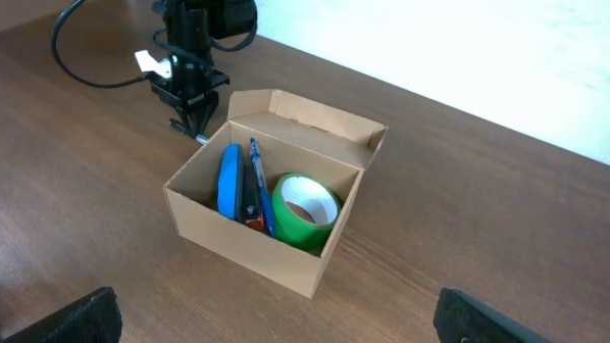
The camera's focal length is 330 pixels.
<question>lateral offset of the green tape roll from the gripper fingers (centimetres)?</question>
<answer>right: 2.4 cm</answer>
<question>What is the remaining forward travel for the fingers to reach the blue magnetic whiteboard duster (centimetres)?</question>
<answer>32.2 cm</answer>
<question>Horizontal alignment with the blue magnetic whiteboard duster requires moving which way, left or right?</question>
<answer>left</answer>
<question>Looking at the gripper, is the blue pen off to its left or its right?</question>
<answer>left</answer>
